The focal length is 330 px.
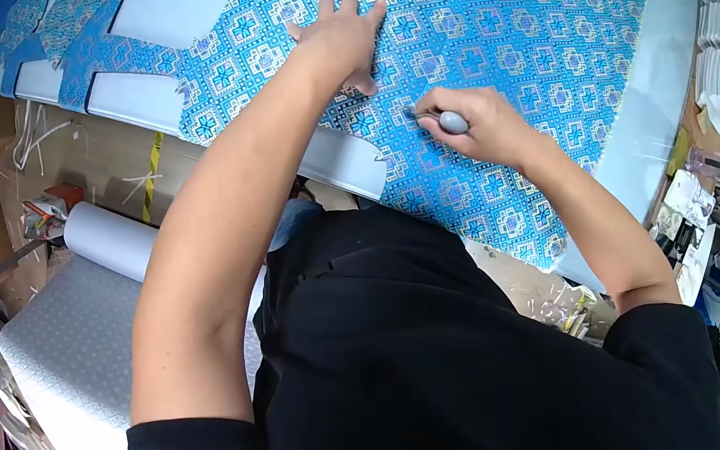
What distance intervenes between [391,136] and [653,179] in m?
0.58

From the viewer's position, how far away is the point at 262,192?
211 millimetres

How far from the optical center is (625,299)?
28.0cm

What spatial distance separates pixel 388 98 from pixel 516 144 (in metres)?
0.18

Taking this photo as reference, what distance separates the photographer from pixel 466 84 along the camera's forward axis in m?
0.40

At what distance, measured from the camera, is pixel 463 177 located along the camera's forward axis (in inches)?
17.23

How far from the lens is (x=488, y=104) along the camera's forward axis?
0.29m

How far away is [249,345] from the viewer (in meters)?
0.28

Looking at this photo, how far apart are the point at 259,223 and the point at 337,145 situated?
24.9 centimetres

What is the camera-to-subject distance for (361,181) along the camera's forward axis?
1.452 ft

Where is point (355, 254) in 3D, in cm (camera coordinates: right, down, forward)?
(-0.5, 3.4, 37.8)

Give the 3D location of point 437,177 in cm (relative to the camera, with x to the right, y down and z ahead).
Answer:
(10.5, -6.7, 43.5)

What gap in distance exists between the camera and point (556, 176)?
302mm

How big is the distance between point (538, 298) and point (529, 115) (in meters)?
1.46

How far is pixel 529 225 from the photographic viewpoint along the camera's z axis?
18.03 inches

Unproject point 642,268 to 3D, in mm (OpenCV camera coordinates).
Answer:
(320, 41, 262)

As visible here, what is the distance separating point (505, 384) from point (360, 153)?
0.34 meters

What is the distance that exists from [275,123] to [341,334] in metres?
0.17
